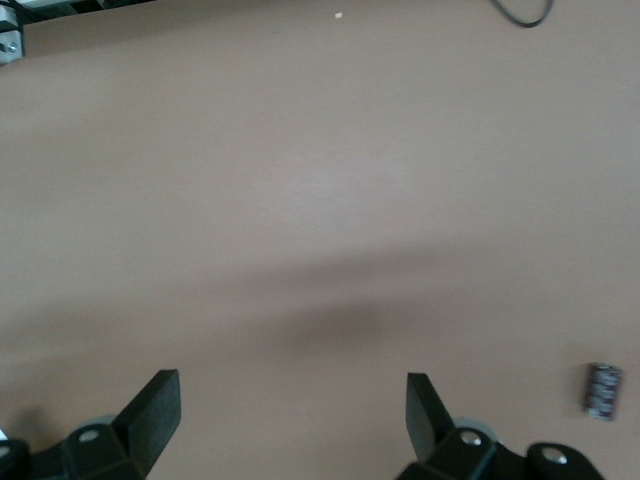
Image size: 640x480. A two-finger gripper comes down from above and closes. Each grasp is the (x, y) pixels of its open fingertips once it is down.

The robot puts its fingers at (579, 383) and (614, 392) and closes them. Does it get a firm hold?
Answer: Yes

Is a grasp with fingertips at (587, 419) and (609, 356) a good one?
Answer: Yes

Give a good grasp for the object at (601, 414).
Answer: [[583, 416], [611, 358]]

